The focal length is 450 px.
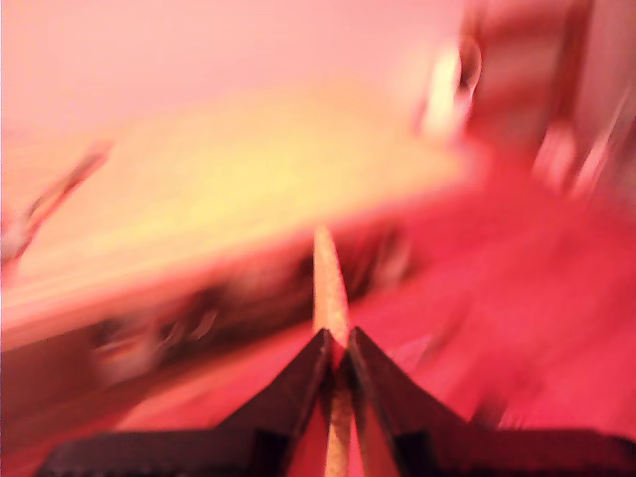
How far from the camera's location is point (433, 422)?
80 millimetres

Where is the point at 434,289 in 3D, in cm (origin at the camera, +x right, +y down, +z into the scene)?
(12.0, 4.8, 51.3)

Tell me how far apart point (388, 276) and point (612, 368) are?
0.229m

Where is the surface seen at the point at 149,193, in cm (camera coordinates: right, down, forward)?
(-16.4, -5.0, 41.1)

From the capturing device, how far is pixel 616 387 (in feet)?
1.354

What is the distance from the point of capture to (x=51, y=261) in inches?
13.13

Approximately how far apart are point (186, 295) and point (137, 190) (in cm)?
11.0

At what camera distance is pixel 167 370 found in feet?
1.398

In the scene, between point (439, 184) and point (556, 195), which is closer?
point (439, 184)

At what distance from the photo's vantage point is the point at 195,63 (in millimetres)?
592

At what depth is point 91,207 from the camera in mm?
392

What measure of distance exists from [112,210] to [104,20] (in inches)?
10.55

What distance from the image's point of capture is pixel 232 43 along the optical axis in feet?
1.975

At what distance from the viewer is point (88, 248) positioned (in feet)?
1.135

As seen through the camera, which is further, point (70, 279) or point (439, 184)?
point (439, 184)

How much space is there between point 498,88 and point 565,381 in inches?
24.75

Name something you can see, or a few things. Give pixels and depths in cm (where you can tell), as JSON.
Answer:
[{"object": "coaster", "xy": [330, 283]}, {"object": "shelf", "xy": [249, 179], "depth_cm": 43.1}]

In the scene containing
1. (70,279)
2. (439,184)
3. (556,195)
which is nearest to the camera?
(70,279)
